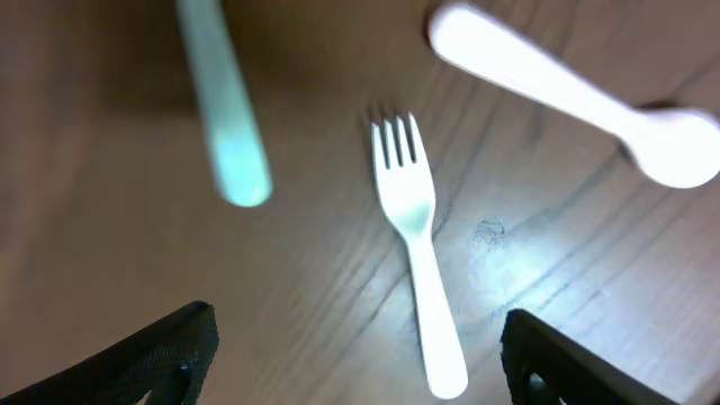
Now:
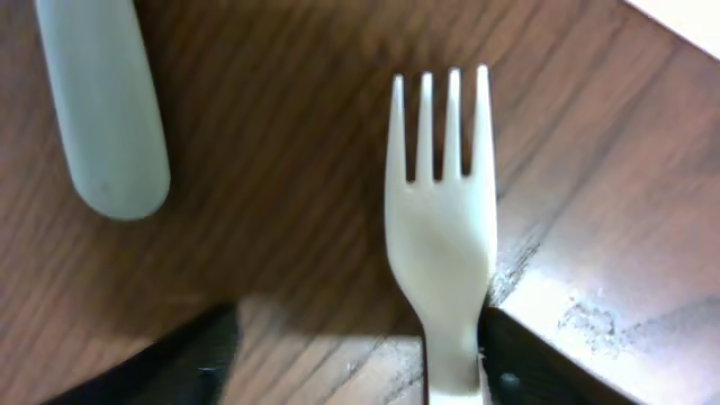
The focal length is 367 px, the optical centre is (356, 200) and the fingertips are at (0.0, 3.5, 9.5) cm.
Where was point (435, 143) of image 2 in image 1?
[397, 149]
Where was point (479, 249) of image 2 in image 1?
[426, 198]
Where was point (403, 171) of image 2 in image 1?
[383, 163]
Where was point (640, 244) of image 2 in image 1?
[509, 185]
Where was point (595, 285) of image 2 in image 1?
[490, 209]
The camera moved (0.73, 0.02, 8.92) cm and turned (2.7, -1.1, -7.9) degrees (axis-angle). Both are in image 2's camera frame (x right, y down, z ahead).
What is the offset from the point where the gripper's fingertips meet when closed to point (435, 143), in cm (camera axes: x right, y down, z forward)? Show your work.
Same point in image 1: (397, 149)
Lens distortion: small
With the camera's turn undone = (397, 149) rotated by (-2.7, 1.1, 7.9) degrees = (409, 173)
Shift in y = 173 − 143 = 30 px
Pixels from centre = 173 − 200 = -27 px
Depth = (focal length × move down − pixels from centre × move ahead) ÷ shift = (367 × 0.02 − (-27) × 8.92) ÷ 30 = (7.34 − (-240.84)) ÷ 30 = 248.18 ÷ 30 = 8.3 cm
Right of the camera = (x − centre x) × depth ÷ focal length = (435 − 356) × 8.3 ÷ 367 = 1.8 cm
Down from the camera = (y − centre y) × depth ÷ focal length = (143 − 200) × 8.3 ÷ 367 = -1.3 cm
Offset = (right, down, depth) − fingertips = (1.8, -1.3, 8.3) − (0.0, 3.5, 9.5) = (1.8, -4.8, -1.2) cm
If I closed now, would that point be between the fingertips? no
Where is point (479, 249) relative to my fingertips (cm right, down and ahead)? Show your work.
Same point in image 1: (426, 198)
Lens distortion: small
With the camera's turn undone = (426, 198) rotated by (-2.7, 1.1, 7.9) degrees = (432, 225)
Shift in x = 432 − 479 = -47 px
Pixels from centre = 432 − 356 = 76 px
Depth = (focal length × move right − pixels from centre × move ahead) ÷ shift = (367 × 0.73 − 76 × 8.92) ÷ (-47) = (267.91 − 677.92) ÷ (-47) = -410.01 ÷ (-47) = 8.7 cm
Right of the camera = (x − centre x) × depth ÷ focal length = (479 − 356) × 8.7 ÷ 367 = 2.9 cm
Down from the camera = (y − centre y) × depth ÷ focal length = (249 − 200) × 8.7 ÷ 367 = 1.2 cm
Offset = (right, down, depth) − fingertips = (2.9, 1.2, 8.7) − (0.0, 3.5, 9.5) = (2.9, -2.3, -0.8) cm
If I closed now, would that point be between the fingertips? no
